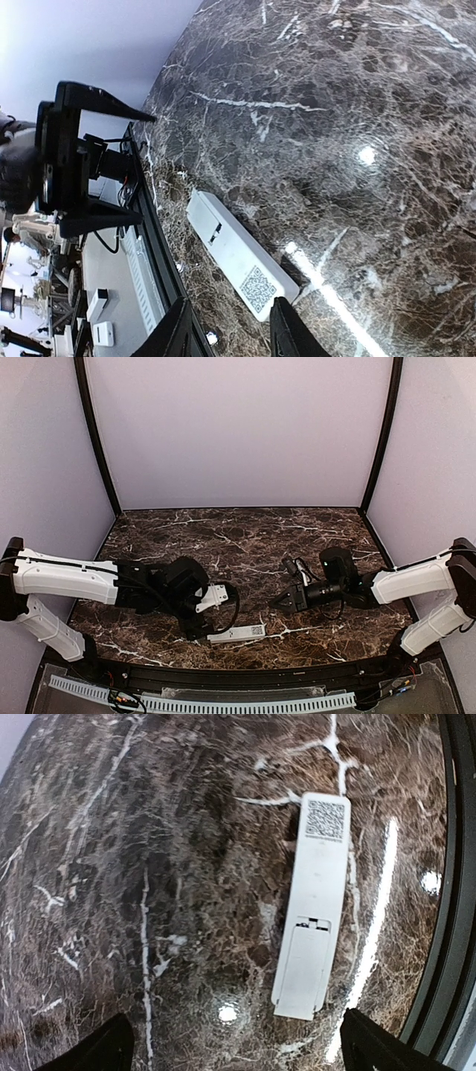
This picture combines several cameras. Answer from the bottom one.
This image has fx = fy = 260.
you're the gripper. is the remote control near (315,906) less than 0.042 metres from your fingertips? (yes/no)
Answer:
no
